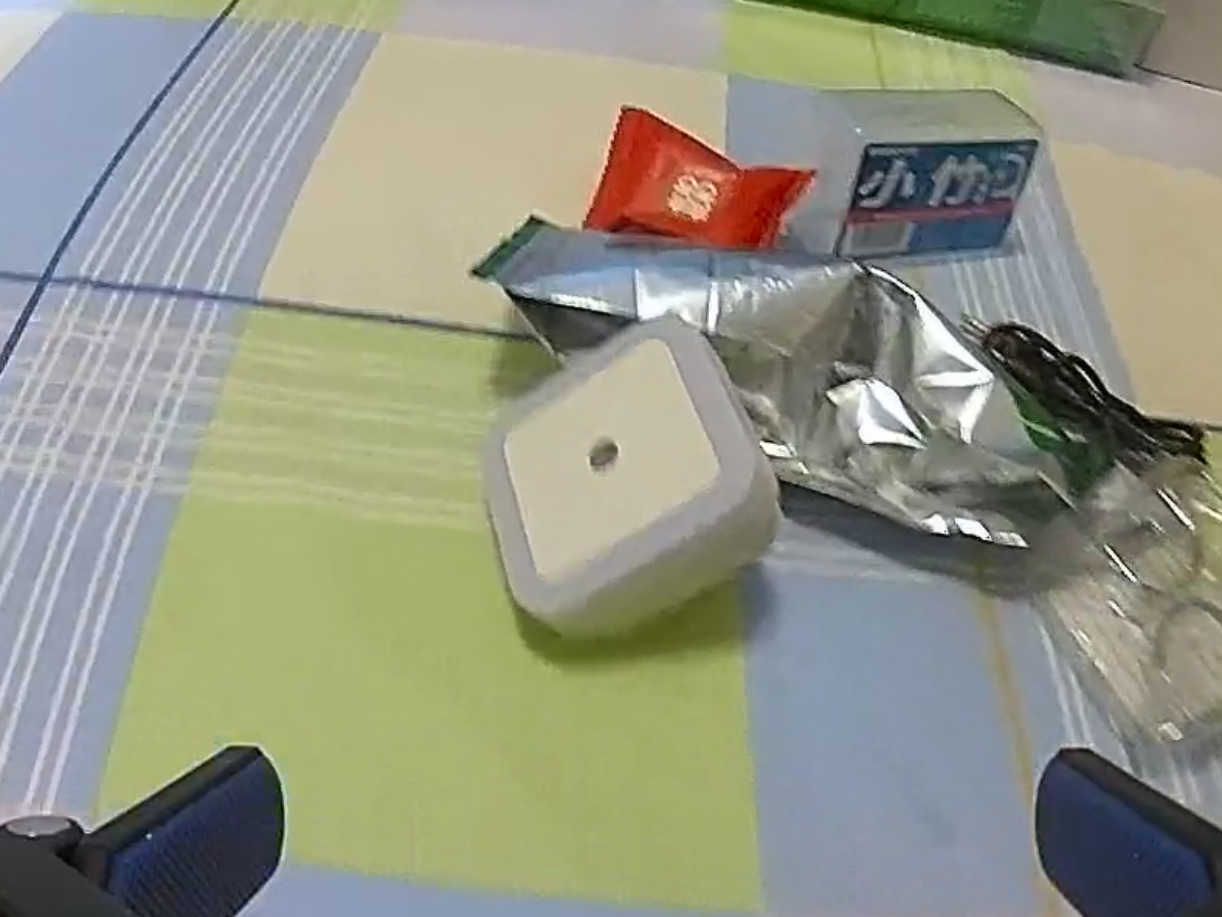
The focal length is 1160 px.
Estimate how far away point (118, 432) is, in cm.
27.7
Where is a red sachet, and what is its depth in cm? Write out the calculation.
Pixel: (664, 185)
Edges: (607, 166), (781, 224)
Size in the image = √((781 − 607)² + (224 − 166)²) = 183 px
True size ≈ 5.8 cm
Depth = focal length × true size / size in the image = 1160 × 5.8 / 183 = 36.8 cm
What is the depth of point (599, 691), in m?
0.255
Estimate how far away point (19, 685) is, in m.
0.225
